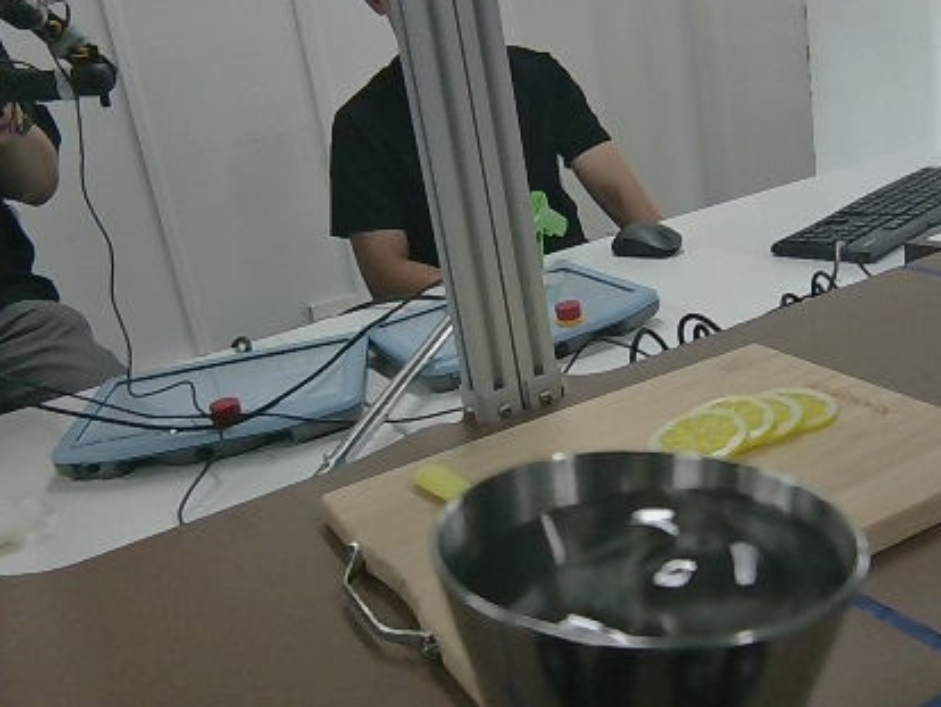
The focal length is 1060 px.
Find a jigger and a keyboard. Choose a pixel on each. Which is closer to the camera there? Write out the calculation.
Jigger: pixel (651, 599), depth ≈ 17.8 cm
Keyboard: pixel (903, 210), depth ≈ 141.9 cm
Compare the depths: 17.8 < 141.9
Answer: jigger
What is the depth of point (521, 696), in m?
0.153
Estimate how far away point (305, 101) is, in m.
2.560
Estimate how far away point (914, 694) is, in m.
0.416
